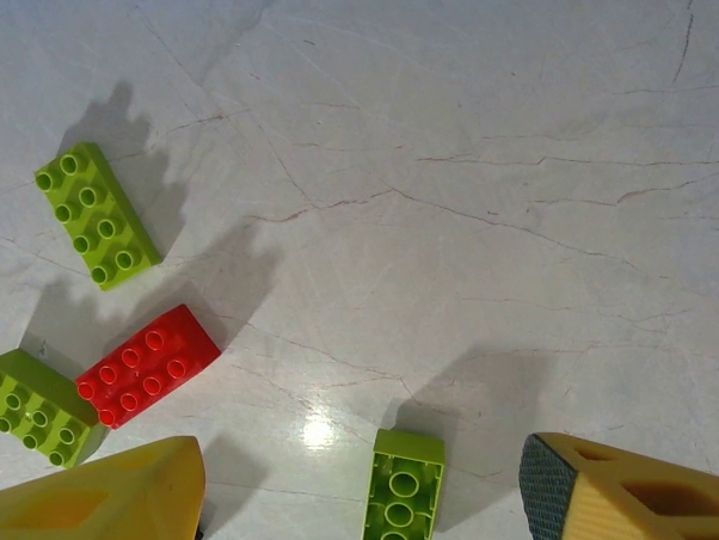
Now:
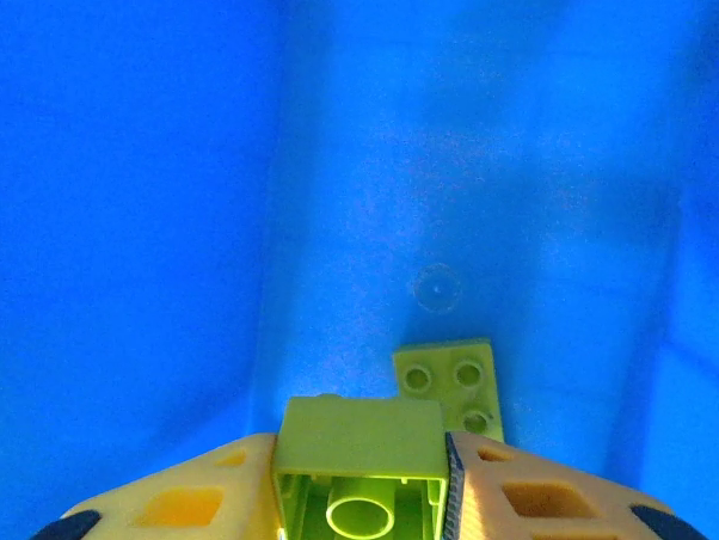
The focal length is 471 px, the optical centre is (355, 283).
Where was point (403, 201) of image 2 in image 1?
out of view
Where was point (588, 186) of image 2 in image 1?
out of view
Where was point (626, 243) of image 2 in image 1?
out of view
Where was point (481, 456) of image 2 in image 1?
on the gripper
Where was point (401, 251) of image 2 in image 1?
out of view
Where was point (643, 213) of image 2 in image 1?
out of view
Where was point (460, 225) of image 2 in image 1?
out of view
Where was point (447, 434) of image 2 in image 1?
on the gripper
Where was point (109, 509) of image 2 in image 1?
on the gripper
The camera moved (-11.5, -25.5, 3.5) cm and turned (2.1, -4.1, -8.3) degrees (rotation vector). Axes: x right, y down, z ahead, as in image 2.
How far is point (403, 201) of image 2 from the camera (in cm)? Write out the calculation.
Same point in image 1: out of view, so can't triangulate
Depth ≈ 15.6 cm
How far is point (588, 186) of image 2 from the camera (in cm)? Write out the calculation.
Same point in image 1: out of view, so can't triangulate
Depth ≈ 14.1 cm
